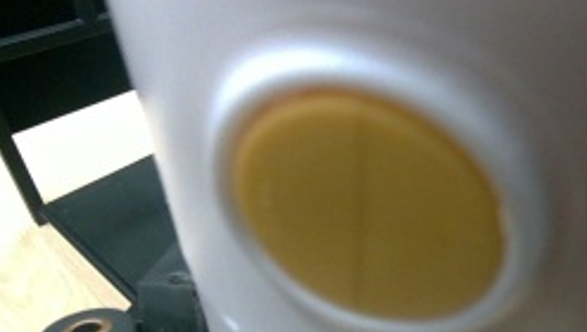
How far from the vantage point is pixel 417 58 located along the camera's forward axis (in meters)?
0.039

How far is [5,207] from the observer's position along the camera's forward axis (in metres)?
0.431

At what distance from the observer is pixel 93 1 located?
34.8 cm

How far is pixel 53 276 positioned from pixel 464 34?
38.8cm

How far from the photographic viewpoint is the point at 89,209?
16.43 inches

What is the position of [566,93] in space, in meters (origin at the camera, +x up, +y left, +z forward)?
(0.005, -0.020, 0.036)

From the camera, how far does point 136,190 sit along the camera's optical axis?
0.433m

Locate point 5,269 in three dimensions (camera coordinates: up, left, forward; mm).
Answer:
(-71, 193, 379)

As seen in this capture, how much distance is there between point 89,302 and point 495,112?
1.182 ft

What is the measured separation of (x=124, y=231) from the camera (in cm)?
39.8

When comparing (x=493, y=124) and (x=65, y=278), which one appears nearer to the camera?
(x=493, y=124)

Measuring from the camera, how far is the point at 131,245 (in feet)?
1.269

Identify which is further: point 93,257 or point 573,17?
point 93,257

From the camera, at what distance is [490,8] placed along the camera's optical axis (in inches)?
1.41

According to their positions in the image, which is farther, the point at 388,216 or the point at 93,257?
the point at 93,257

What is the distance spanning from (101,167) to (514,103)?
46.5 cm

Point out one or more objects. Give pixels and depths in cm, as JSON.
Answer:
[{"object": "round yellow disc", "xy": [367, 202], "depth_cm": 4.6}, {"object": "white lid", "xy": [581, 88], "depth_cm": 3.6}]
